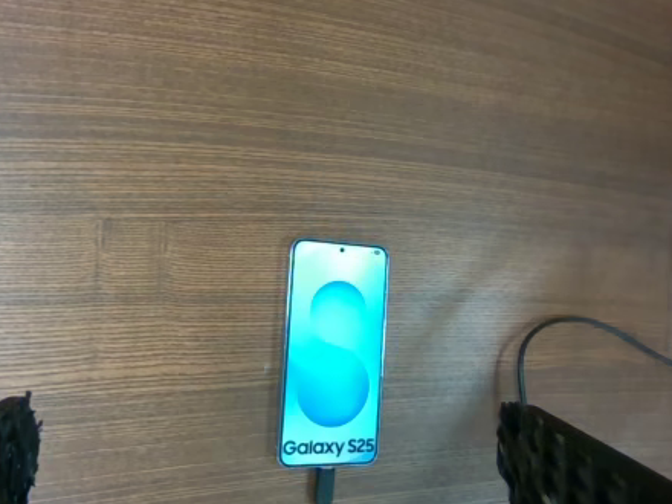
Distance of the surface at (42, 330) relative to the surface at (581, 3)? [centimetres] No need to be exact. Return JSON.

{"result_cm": 50}

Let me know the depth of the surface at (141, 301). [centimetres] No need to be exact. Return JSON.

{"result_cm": 29}

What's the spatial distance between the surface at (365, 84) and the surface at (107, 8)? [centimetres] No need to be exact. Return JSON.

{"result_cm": 18}

